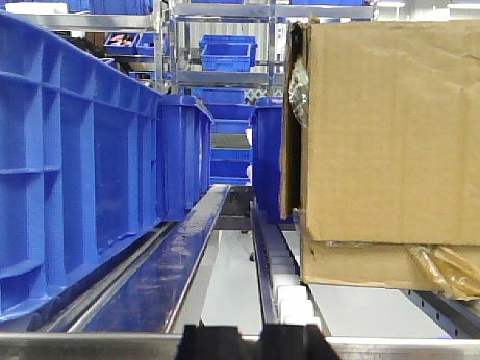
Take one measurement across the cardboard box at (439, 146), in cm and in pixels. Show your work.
Physical size ~ 19.0 cm
Opposite edges: (439, 22), (439, 290)
Size in the image = 290 - 22 = 268 px
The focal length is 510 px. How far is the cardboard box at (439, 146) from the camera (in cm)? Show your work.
Distance from the camera = focal length * physical size / size in the image = 510 * 19.0 / 268 = 36.2 cm
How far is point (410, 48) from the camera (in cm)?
36.3
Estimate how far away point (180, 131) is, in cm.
68.6
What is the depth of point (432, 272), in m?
0.378
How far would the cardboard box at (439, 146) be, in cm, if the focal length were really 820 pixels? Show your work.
Distance from the camera = focal length * physical size / size in the image = 820 * 19.0 / 268 = 58.1 cm
